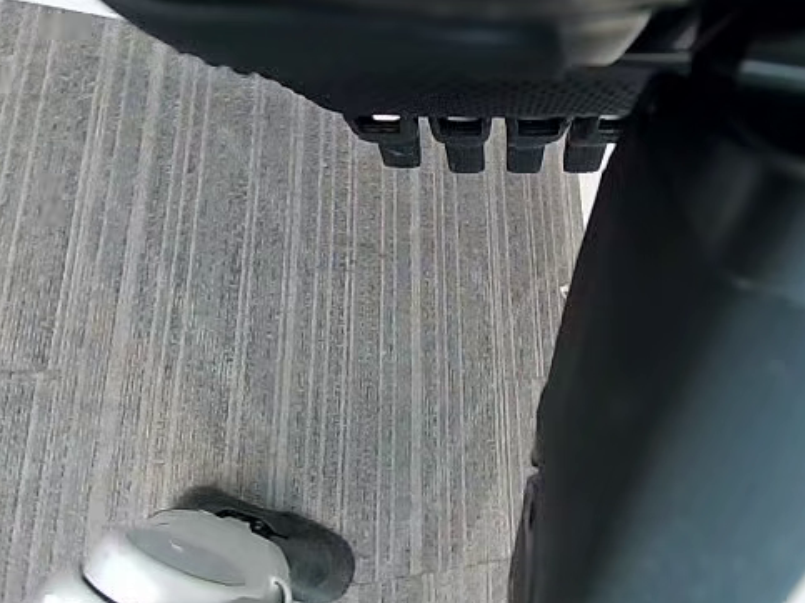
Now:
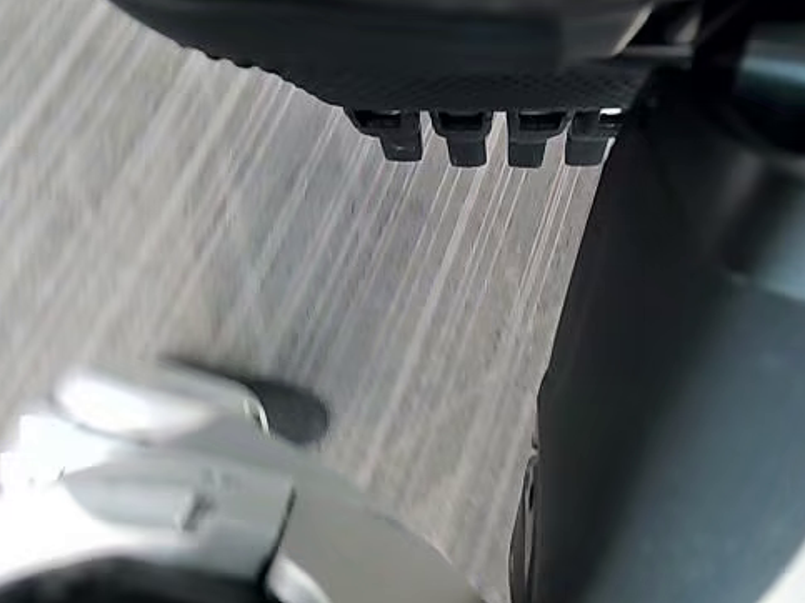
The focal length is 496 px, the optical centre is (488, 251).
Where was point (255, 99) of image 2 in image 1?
[167, 197]
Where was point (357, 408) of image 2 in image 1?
[384, 458]
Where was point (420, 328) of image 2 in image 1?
[415, 360]
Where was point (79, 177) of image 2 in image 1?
[12, 343]
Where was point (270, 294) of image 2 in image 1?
[259, 384]
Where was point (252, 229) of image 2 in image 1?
[215, 328]
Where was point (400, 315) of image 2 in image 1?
[392, 355]
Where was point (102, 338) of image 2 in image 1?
[105, 496]
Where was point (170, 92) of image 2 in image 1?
[75, 221]
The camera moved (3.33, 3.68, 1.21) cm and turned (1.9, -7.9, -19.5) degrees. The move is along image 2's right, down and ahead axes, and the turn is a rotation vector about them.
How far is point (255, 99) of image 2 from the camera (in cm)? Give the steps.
Match in image 1: (167, 197)
Lens distortion: small
Corrected for the turn = (167, 197) rotated by (-1.9, 7.9, 19.5) degrees = (287, 131)
Disparity in x = 287 - 255 = 32 px
Pixels from centre = 287 - 488 = -201 px
Depth = (focal length * move right - pixels from centre * move ahead) / disparity = (496 * 3.33 - (-201) * 1.21) / 32 = (1651.68 - (-243.21)) / 32 = 1894.89 / 32 = 59.2 cm
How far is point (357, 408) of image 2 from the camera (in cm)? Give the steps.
Match in image 1: (384, 458)
Lens distortion: small
Corrected for the turn = (384, 458) rotated by (-1.9, 7.9, 19.5) degrees = (387, 436)
Disparity in x = 387 - 357 = 30 px
Pixels from centre = 387 - 488 = -101 px
Depth = (focal length * move right - pixels from centre * move ahead) / disparity = (496 * 3.33 - (-101) * 1.21) / 30 = (1651.68 - (-122.21)) / 30 = 1773.89 / 30 = 59.1 cm
